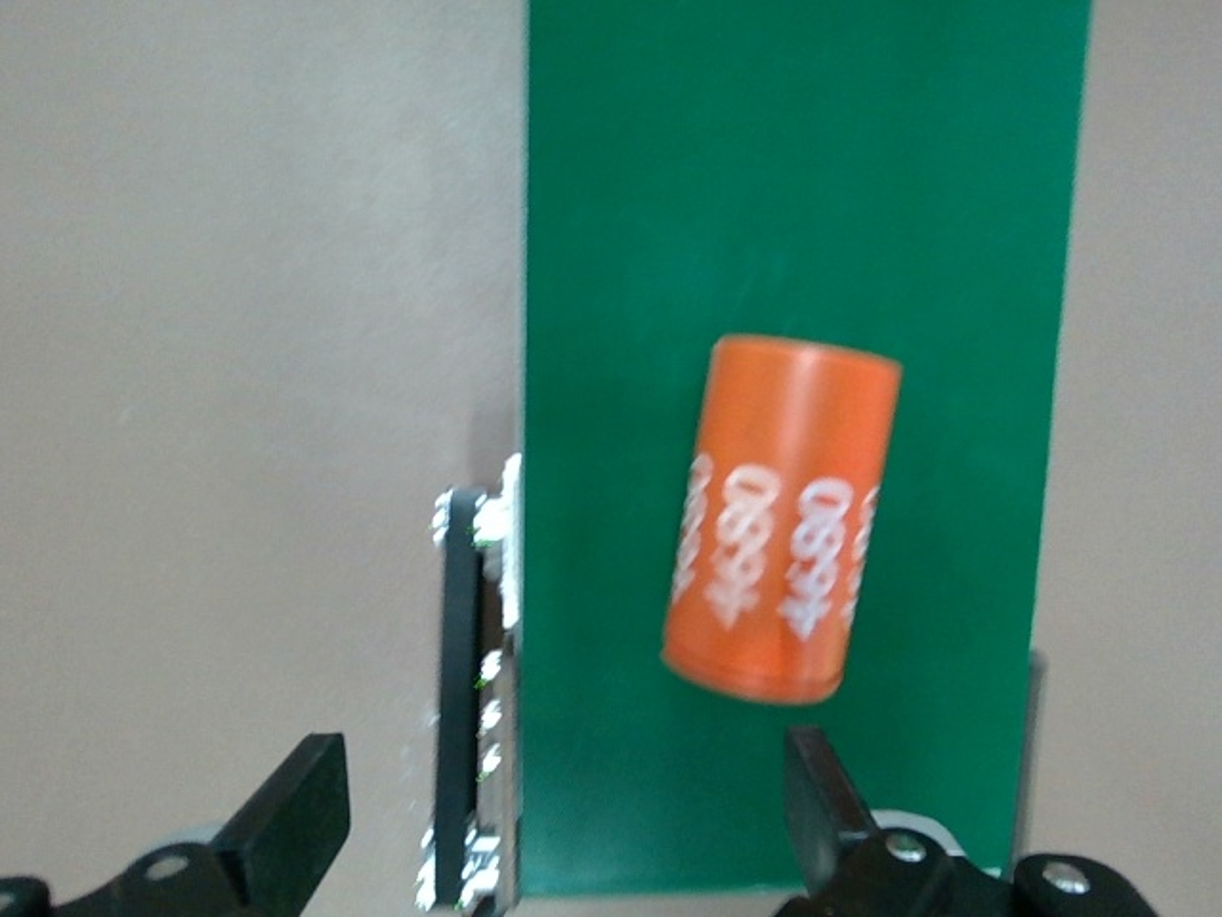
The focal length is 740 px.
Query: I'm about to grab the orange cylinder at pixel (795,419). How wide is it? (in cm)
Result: roughly 5 cm
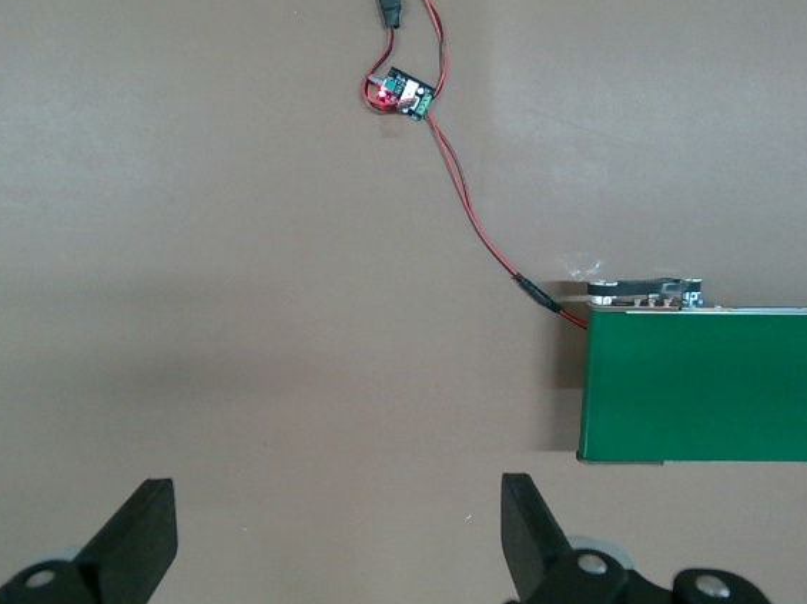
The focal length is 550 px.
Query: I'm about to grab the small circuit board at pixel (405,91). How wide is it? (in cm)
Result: roughly 3 cm
